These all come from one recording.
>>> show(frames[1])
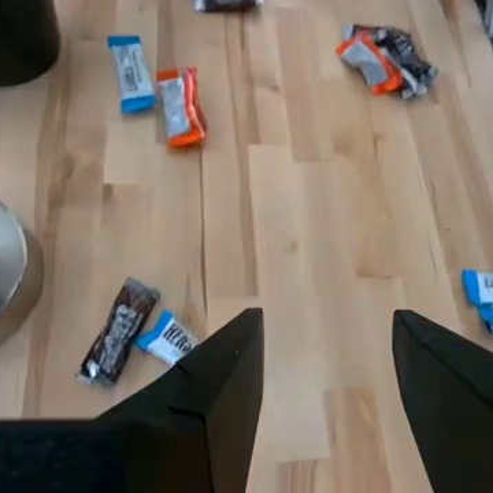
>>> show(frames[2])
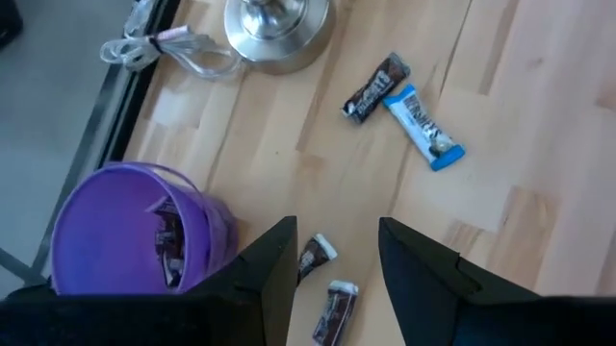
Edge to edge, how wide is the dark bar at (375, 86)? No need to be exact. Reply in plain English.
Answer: Somewhere near 1 in.
